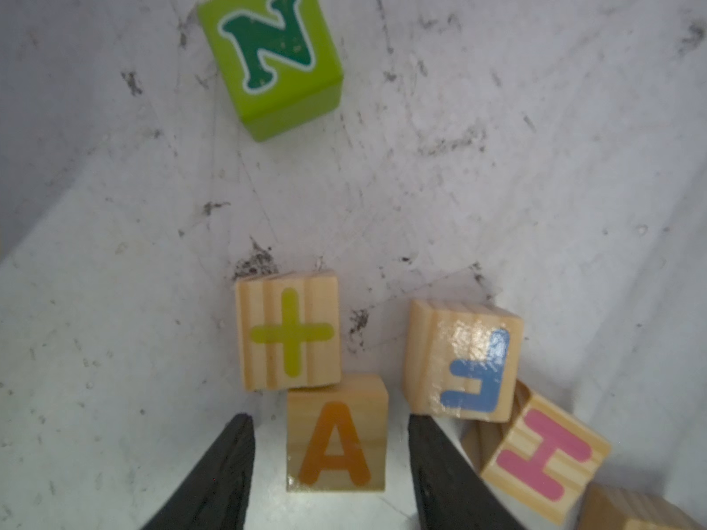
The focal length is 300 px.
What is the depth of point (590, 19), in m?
0.094
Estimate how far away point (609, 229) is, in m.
0.100
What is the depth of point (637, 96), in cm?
9.7
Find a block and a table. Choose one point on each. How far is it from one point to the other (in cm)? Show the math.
Block: pixel (336, 436), depth ≈ 8.9 cm
Table: pixel (93, 321), depth ≈ 9.9 cm
Offset across the image ≈ 8.6 cm
Depth offset = 9.9 - 8.9 = 1.0 cm
Total distance = sqrt(offset across the image^2 + depth offset^2) = sqrt(8.6^2 + 1.0^2) = 8.7 cm
